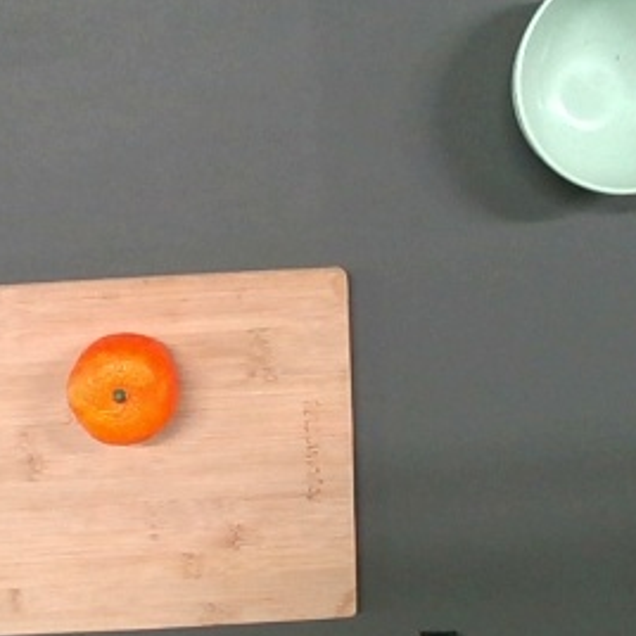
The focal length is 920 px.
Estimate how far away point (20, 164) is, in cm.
58.8
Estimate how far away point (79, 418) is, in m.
0.552
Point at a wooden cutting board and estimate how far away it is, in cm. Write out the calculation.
Pixel: (8, 525)
Edge pixels: (89, 280), (108, 629)
Span in the image = √((108 - 89)² + (629 - 280)²) = 350 px
True span ≈ 24.0 cm
Distance from the camera = focal length · true span / span in the image = 920 · 24.0 / 350 = 63.1 cm
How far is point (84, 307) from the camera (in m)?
0.593
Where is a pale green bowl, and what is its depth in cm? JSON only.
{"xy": [632, 53], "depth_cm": 56.4}
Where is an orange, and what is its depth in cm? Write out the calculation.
Pixel: (124, 383)
Edge pixels: (67, 389), (179, 389)
Span in the image = 179 - 67 = 112 px
True span ≈ 6.6 cm
Distance from the camera = focal length · true span / span in the image = 920 · 6.6 / 112 = 54.2 cm
